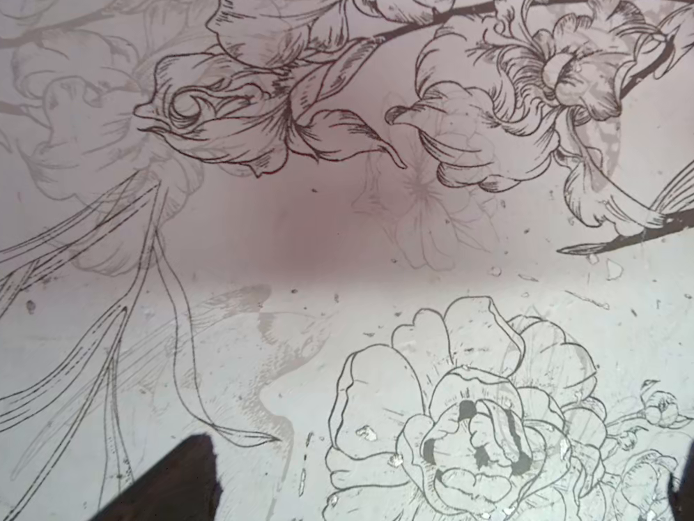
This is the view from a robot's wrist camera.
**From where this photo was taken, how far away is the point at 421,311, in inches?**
approximately 6.8 inches

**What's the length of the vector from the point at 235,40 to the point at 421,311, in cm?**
approximately 11.3 centimetres

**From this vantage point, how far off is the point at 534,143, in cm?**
approximately 16.6 centimetres

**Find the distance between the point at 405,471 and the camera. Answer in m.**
approximately 0.178 metres

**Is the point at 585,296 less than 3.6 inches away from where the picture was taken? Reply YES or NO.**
NO

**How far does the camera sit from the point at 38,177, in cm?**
approximately 18.0 centimetres

